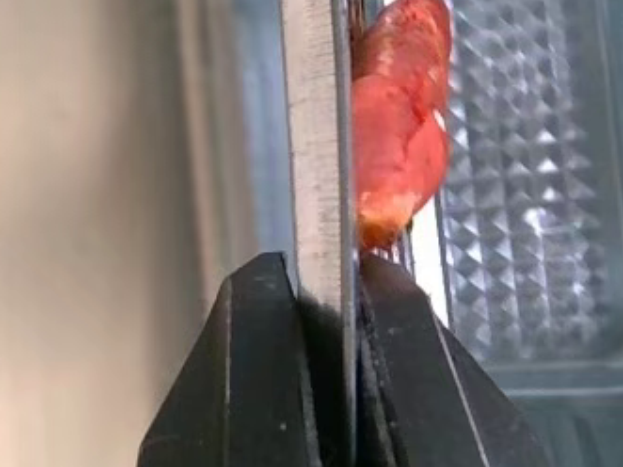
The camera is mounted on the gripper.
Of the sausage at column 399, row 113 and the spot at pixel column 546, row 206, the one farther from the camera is the spot at pixel column 546, row 206.
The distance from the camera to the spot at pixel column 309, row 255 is 7.4 centimetres.
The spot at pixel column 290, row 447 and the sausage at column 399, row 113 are 5.4 centimetres apart.
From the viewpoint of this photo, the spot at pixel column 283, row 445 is 6.1 centimetres away.
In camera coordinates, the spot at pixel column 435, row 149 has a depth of 10.6 centimetres.
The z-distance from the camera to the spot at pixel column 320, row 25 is 7.5 centimetres.
